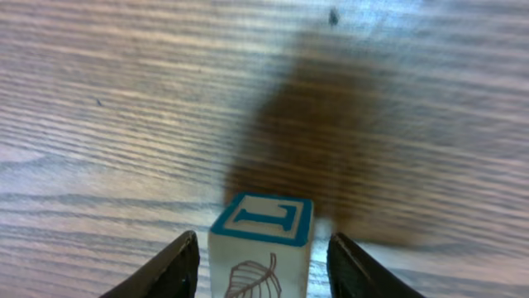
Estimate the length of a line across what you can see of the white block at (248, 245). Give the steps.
Actual span ≈ 2.9 cm
Opposite edges: (209, 245), (310, 245)
Span in the image = 310 - 209 = 101 px
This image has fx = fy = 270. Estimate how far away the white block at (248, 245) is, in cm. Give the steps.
Distance from the camera = focal length × actual span / span in the image = 270 × 2.9 / 101 = 7.8 cm
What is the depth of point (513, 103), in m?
0.077
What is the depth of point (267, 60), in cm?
9.1
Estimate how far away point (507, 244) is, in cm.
8.7
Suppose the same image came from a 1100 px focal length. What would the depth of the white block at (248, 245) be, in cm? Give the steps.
Distance from the camera = focal length × actual span / span in the image = 1100 × 2.9 / 101 = 31.6 cm
